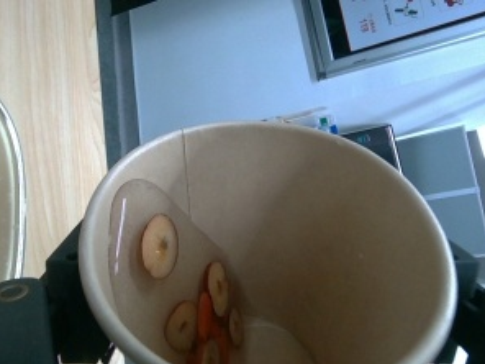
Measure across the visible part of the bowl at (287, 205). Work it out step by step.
Actual size ≈ 7.1 cm
Opposite edges: (79, 257), (449, 257)
Size in the image = 449 − 79 = 370 px
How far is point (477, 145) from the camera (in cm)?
182.1
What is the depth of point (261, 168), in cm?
10.9
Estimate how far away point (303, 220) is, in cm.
11.4
